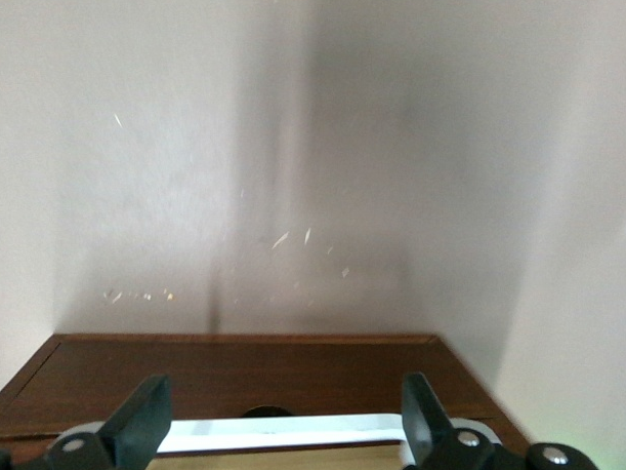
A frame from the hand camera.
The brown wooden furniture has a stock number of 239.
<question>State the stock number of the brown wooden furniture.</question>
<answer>239</answer>
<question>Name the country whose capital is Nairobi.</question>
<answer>Kenya</answer>
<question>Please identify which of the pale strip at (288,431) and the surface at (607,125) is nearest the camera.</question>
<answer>The pale strip at (288,431).</answer>
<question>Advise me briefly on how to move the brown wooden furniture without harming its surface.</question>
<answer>Lift it, don't drag it</answer>
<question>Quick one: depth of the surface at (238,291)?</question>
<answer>About 0.338 meters.</answer>
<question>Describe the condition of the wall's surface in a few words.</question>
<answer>Chipped and scratched</answer>
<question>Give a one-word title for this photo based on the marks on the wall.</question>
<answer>Scuffed</answer>
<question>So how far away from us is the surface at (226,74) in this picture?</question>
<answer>About 0.289 meters.</answer>
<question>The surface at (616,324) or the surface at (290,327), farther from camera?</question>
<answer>The surface at (616,324).</answer>
